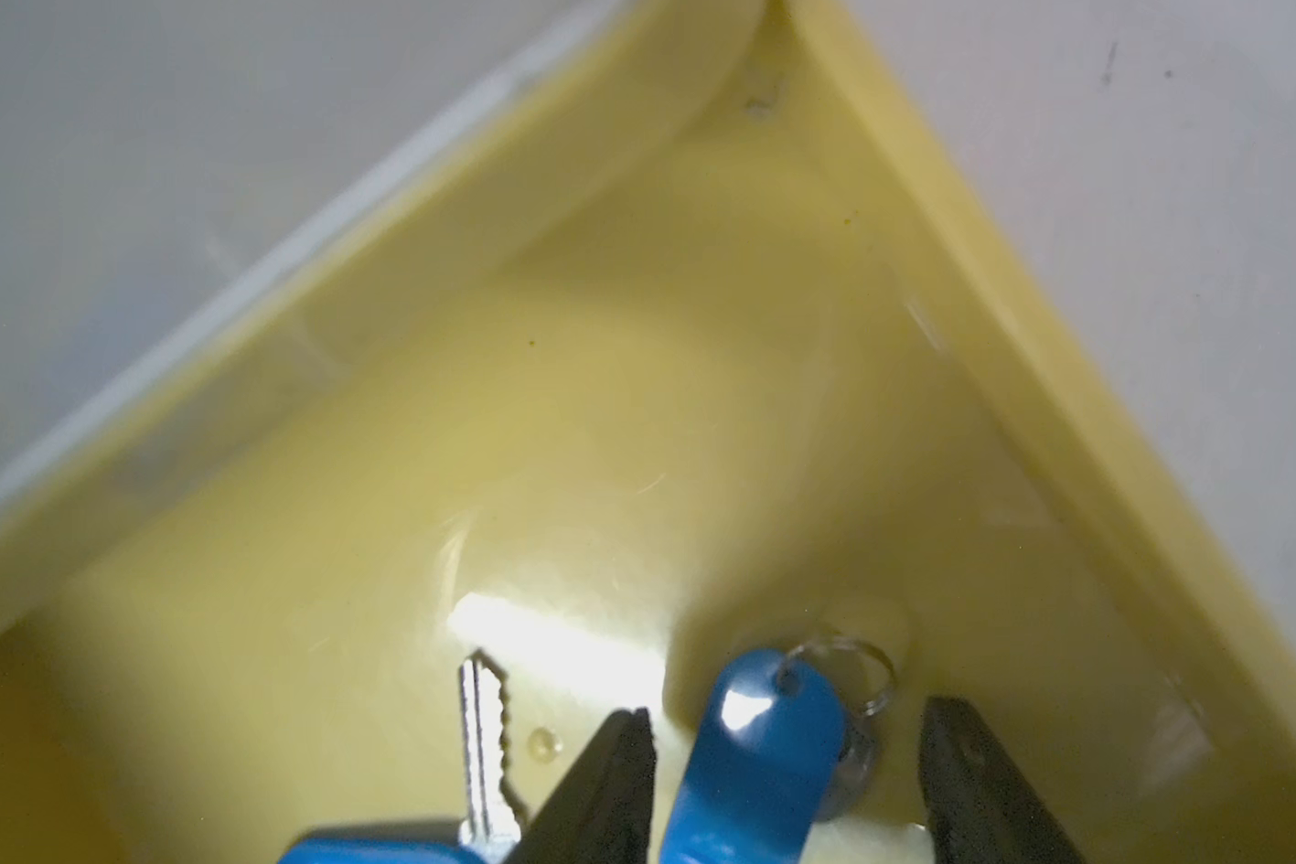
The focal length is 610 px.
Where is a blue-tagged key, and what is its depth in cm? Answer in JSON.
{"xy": [772, 730], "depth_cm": 9.4}
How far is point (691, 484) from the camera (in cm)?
10.1
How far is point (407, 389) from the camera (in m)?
0.108
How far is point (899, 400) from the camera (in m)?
0.097
